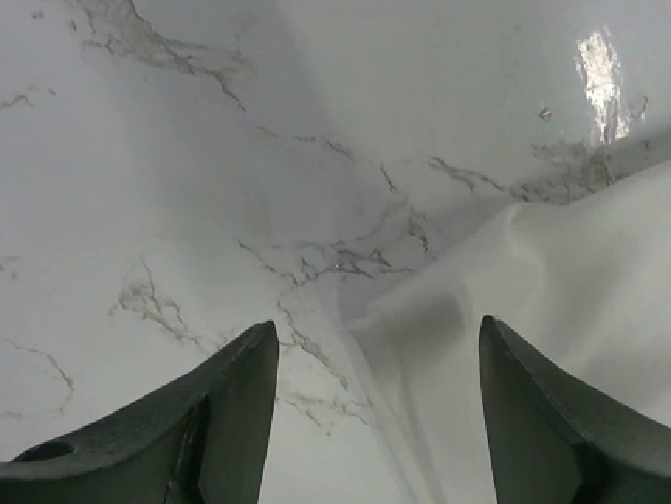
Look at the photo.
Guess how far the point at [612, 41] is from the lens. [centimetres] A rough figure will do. 15
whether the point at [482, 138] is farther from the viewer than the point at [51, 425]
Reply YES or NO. NO
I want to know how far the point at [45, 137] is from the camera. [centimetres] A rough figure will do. 16
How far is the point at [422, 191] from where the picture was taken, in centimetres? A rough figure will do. 17
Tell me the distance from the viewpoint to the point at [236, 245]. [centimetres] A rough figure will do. 18
